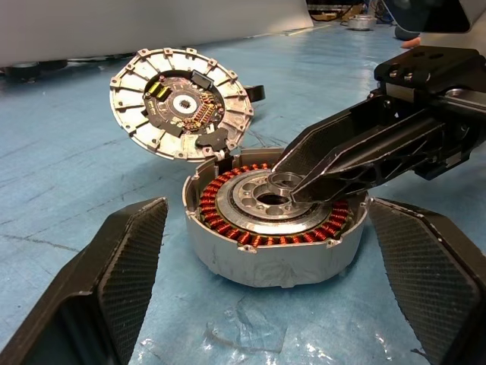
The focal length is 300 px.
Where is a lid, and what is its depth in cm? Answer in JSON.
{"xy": [183, 106], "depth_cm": 19.5}
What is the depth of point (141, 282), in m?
0.079
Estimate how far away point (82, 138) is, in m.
0.285
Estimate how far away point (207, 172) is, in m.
0.178
